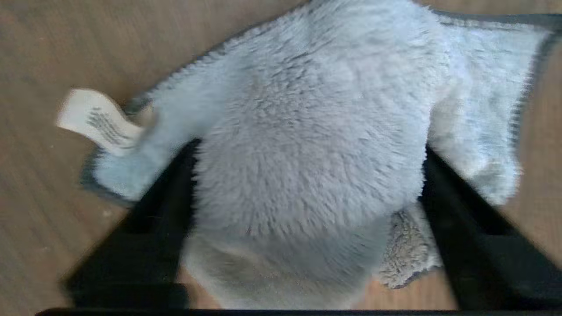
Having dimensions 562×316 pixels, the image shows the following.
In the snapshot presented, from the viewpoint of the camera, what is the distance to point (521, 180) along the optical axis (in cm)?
12.9

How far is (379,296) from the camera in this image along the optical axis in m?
0.157

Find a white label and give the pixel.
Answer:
(99, 120)

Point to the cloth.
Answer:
(303, 145)

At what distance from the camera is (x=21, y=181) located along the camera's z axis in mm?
124

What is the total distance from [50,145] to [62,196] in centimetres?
2.3

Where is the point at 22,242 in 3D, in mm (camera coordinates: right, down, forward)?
(-116, 36, 129)

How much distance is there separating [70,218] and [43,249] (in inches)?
0.79

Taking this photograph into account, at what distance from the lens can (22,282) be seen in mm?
136

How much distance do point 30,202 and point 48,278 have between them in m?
0.040

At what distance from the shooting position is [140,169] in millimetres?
118

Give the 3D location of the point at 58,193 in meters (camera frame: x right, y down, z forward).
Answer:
(-0.098, 0.014, 0.127)

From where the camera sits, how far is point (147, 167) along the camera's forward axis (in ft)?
0.387

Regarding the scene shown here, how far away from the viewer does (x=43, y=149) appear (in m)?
0.122

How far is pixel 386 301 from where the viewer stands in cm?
15.8

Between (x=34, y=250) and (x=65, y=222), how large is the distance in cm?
2.0
